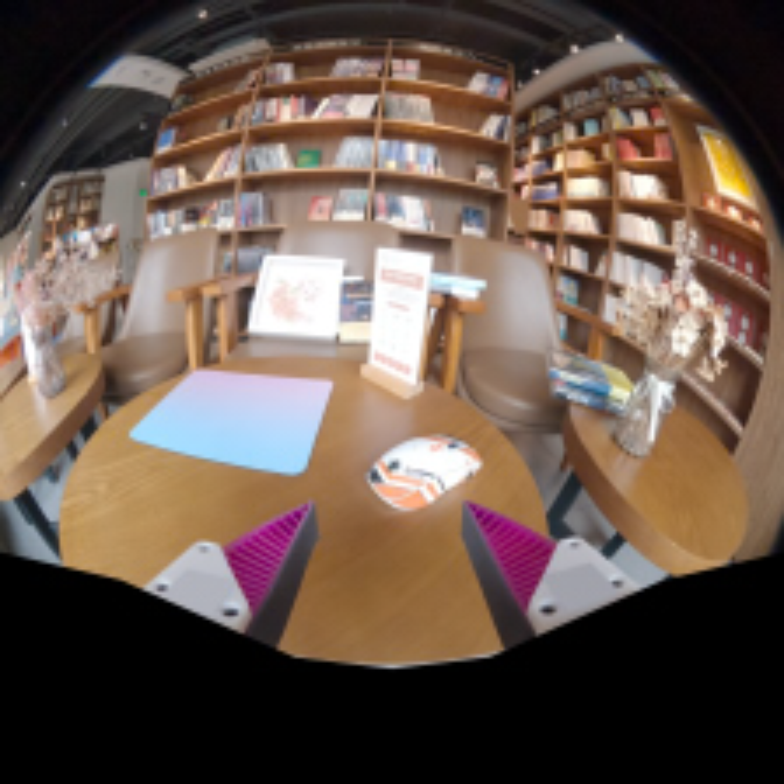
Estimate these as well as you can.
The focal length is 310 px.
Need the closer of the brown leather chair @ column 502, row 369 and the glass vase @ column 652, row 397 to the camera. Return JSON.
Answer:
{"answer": "glass vase"}
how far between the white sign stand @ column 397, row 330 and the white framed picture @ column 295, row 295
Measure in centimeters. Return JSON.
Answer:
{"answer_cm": 62.0}
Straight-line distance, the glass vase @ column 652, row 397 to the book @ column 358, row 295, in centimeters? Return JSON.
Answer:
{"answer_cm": 85.0}
